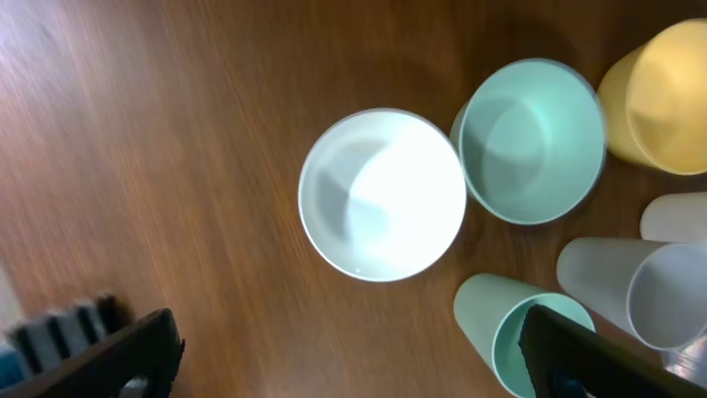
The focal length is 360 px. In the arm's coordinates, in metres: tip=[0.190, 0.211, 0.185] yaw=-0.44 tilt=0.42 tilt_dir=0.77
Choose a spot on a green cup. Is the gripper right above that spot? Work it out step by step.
Green cup: at (494, 299)
Going straight down, the gripper lands at: (317, 232)
Error right in the image ≈ 0.123 m
Error up in the image ≈ -0.046 m
Image right, in the arm's axes = (cos(yaw), sin(yaw)) = (cos(-0.44), sin(-0.44)) = (0.905, -0.426)
Image up, in the arm's axes = (-sin(yaw), cos(yaw)) = (0.426, 0.905)
Move = error right · image right + error up · image up = 0.123 · (0.905, -0.426) + (-0.046) · (0.426, 0.905) = (0.092, -0.094) m
Target = tip + move = (0.190, 0.211) + (0.092, -0.094) = (0.282, 0.117) m
Length of the move = √(0.092² + (-0.094)²) = 0.132 m
Lined up (within 0.02 m)? 0.132 ≥ 0.02, so no
